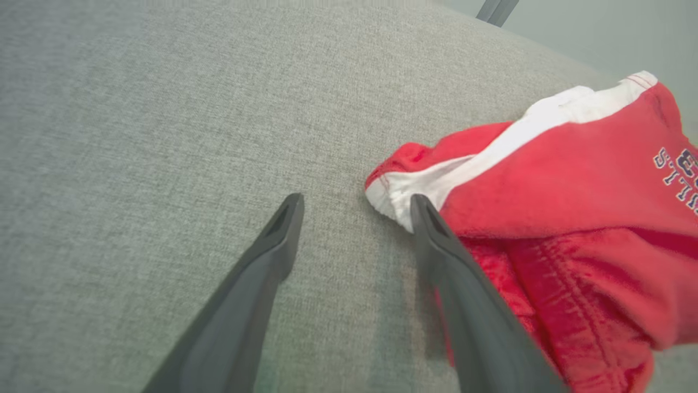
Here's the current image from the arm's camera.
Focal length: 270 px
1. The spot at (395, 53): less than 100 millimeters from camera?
nope
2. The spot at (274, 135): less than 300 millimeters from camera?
yep
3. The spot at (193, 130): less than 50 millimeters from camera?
nope
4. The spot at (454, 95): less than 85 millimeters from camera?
nope
